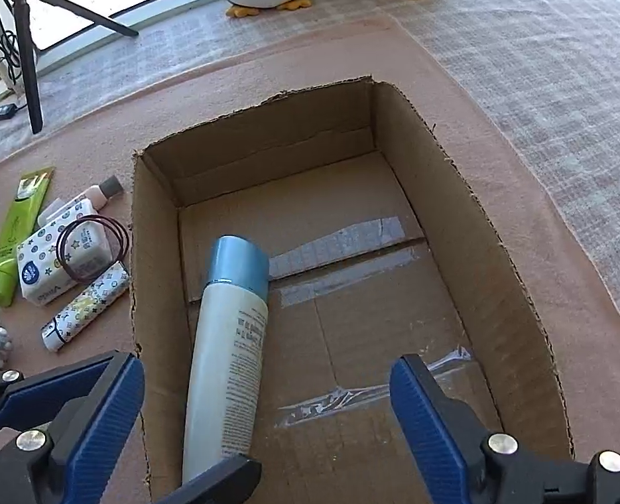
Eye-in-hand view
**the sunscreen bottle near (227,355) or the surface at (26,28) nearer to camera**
sunscreen bottle near (227,355)

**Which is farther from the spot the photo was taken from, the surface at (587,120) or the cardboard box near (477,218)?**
surface at (587,120)

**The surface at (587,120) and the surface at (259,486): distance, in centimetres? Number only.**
38

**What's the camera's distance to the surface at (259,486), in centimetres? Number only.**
19

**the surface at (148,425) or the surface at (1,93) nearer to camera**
surface at (148,425)

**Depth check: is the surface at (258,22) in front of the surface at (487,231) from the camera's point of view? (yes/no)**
No

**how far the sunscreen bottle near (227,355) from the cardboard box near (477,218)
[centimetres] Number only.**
14

